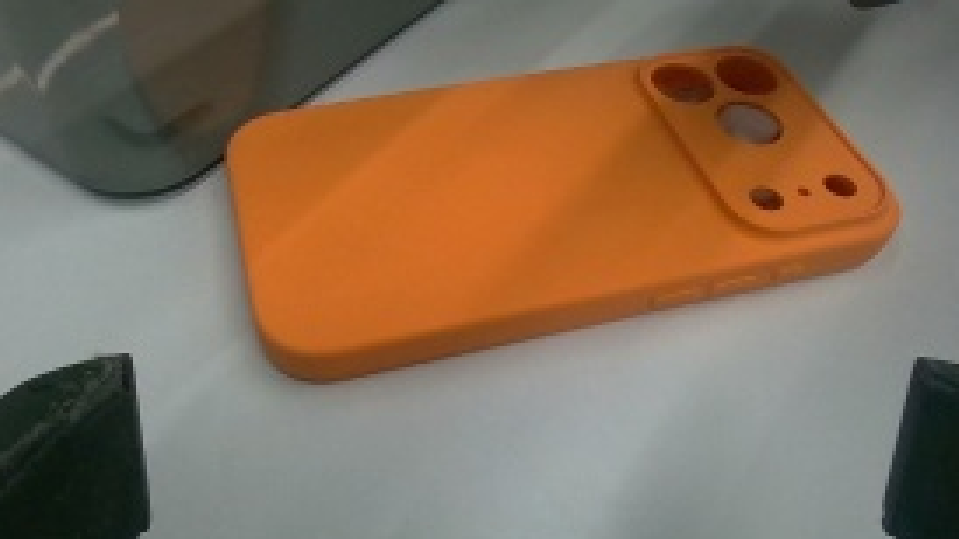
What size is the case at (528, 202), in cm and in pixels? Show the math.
True span ~ 15.0 cm
Edge pixels: (244, 259), (848, 138)
Apparent span = sqrt((848 - 244)**2 + (259 - 138)**2) = 616 px
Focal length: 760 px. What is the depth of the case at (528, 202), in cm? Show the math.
Depth = focal length * true span / apparent span = 760 * 15.0 / 616 = 18.5 cm
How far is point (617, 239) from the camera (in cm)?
16.9
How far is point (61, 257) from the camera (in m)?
0.175
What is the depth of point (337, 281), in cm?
16.0
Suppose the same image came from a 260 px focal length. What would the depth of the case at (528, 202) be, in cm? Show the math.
Depth = focal length * true span / apparent span = 260 * 15.0 / 616 = 6.3 cm
